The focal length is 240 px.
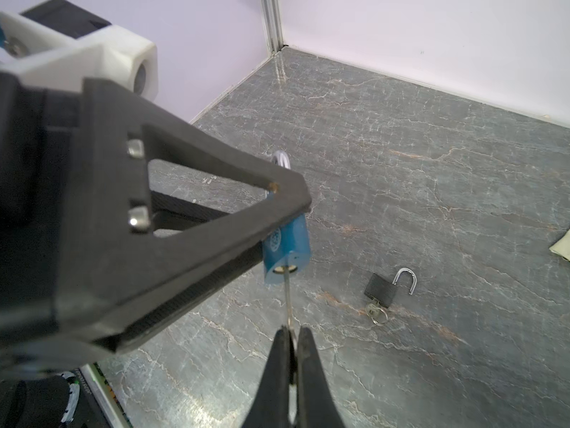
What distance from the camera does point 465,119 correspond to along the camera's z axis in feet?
1.429

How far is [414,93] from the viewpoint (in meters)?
0.489

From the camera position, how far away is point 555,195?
0.340 m

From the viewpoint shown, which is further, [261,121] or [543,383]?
[261,121]

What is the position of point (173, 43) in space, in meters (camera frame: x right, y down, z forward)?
(-0.227, -0.325, 0.483)

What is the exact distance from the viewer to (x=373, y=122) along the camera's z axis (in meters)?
0.466

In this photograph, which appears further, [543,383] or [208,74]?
[208,74]

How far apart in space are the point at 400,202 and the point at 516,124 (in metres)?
0.269

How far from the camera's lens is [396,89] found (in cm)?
50.4

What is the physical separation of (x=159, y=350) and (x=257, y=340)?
0.426 ft

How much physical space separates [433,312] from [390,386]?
9.7cm

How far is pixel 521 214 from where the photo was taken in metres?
0.334

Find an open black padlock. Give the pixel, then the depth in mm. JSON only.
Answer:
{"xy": [381, 289], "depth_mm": 303}

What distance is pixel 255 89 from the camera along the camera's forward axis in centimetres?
57.9

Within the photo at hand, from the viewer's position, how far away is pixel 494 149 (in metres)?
0.392

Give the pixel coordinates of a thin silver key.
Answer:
(288,300)

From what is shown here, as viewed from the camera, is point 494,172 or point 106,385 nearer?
point 106,385

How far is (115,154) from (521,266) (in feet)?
1.405

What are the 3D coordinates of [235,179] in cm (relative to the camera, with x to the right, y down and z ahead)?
(-1.9, -1.3, 9.5)
